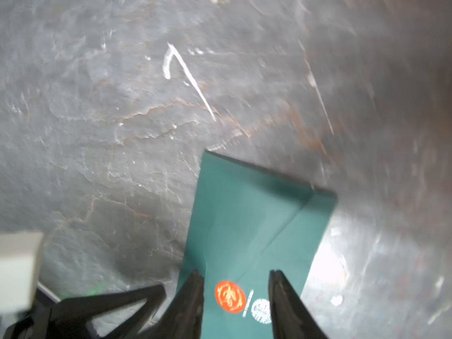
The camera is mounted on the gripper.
object width the orange round seal at pixel <230, 296>	3.1 centimeters
the orange round seal at pixel <230, 296> depth	17.3 centimeters
